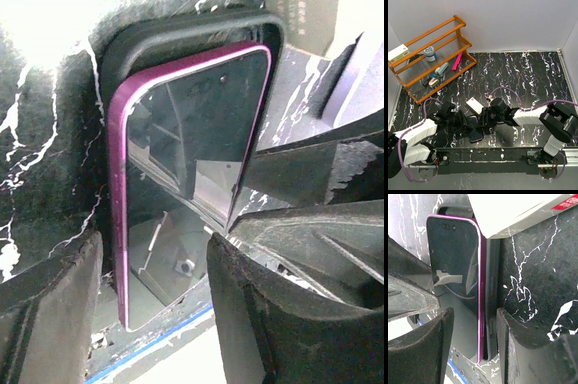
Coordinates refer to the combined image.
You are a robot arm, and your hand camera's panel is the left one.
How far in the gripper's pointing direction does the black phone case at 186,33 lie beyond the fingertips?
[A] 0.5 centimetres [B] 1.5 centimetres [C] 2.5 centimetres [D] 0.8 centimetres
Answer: [C] 2.5 centimetres
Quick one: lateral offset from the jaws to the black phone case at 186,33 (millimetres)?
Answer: right 11 millimetres
